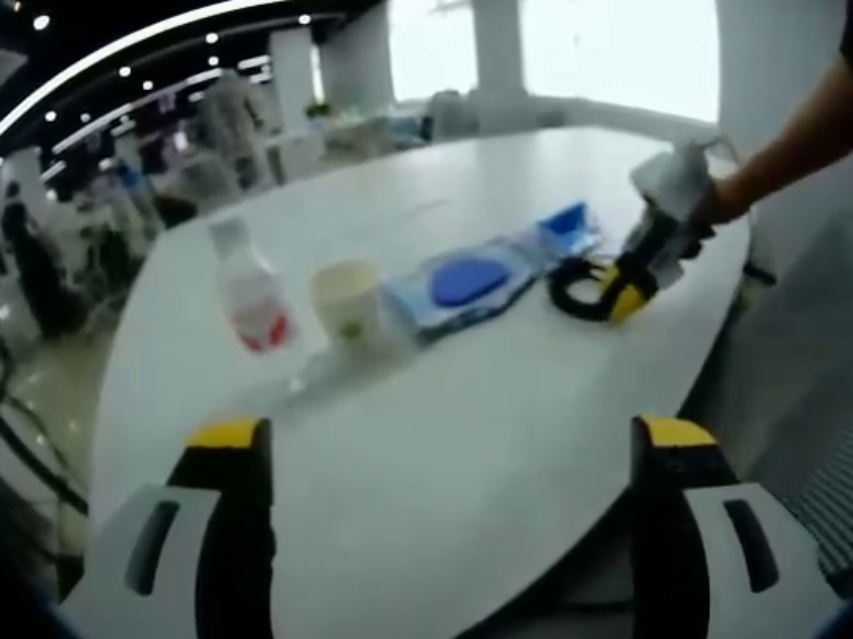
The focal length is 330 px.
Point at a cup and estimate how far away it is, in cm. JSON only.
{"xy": [343, 287], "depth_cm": 30.8}
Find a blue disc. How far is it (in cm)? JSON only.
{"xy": [461, 279], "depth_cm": 41.9}
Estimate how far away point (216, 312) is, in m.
0.408
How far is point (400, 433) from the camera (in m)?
0.253
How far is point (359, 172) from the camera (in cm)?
100.4
